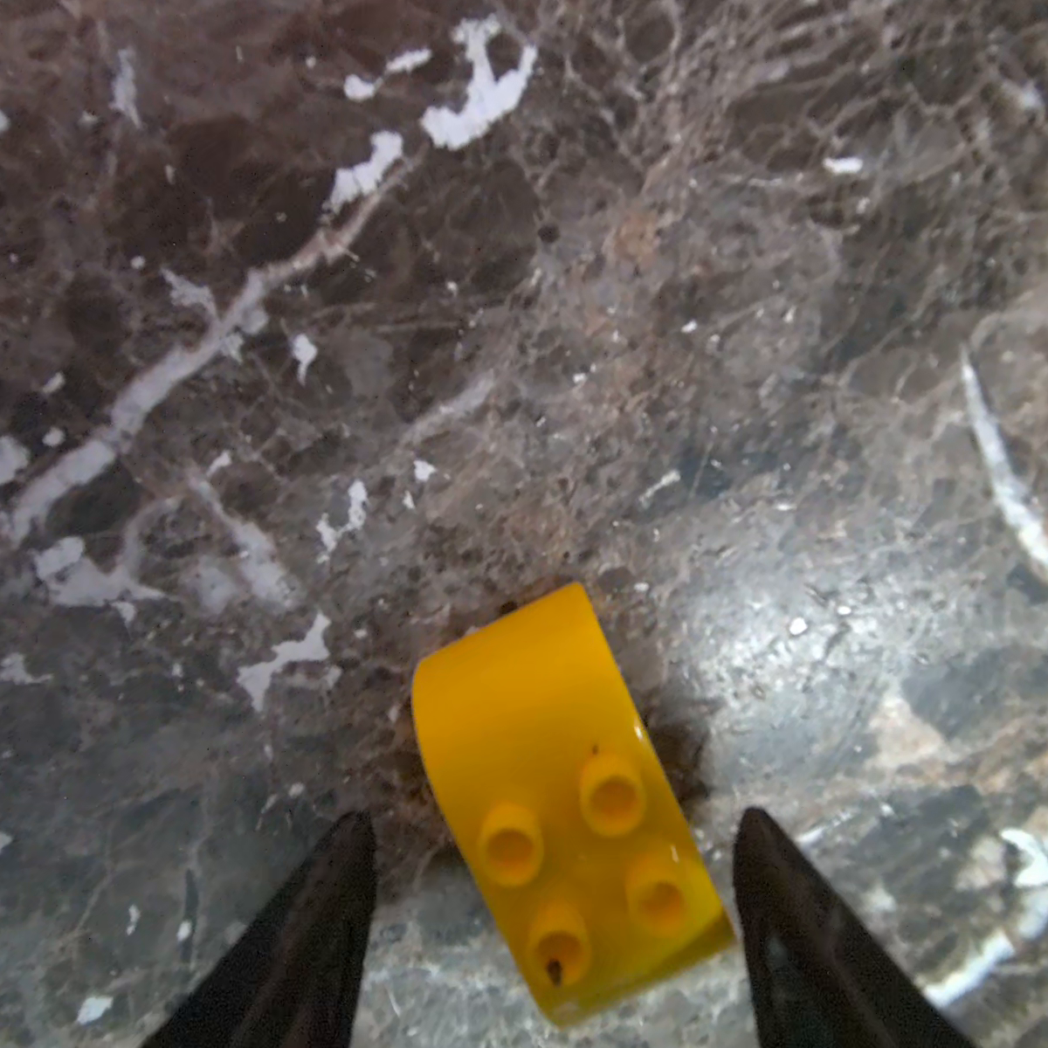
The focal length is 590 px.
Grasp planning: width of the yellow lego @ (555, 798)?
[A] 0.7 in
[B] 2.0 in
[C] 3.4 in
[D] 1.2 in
[D]

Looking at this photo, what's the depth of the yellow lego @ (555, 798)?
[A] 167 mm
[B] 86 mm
[B]

